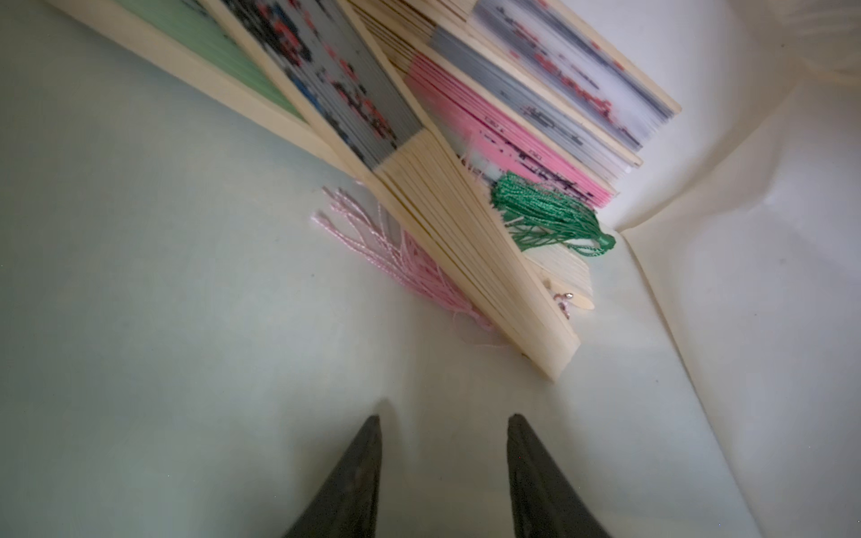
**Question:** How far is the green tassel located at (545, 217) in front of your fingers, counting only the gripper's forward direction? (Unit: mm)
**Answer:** 96 millimeters.

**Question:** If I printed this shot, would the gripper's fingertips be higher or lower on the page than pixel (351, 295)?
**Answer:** Lower.

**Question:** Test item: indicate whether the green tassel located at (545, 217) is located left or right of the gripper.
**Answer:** Right.

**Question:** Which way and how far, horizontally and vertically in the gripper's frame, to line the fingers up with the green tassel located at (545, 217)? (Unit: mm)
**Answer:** Right: 60 millimeters / up: 36 millimeters.

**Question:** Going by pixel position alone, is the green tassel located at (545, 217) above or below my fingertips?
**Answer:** Above.

